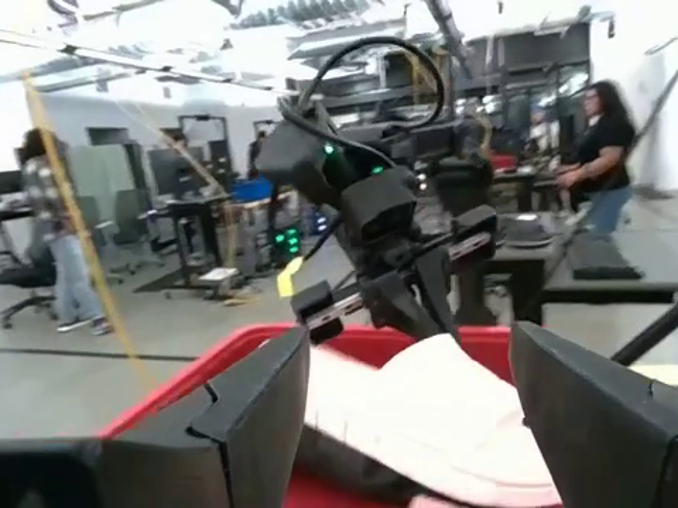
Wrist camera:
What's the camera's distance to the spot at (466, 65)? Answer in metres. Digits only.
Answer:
5.06
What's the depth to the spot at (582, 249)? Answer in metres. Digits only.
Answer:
1.30
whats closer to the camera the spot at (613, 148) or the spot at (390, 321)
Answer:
spot at (390, 321)
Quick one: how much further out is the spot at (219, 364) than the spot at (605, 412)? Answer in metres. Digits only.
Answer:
0.53
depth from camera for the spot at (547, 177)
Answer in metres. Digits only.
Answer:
3.35
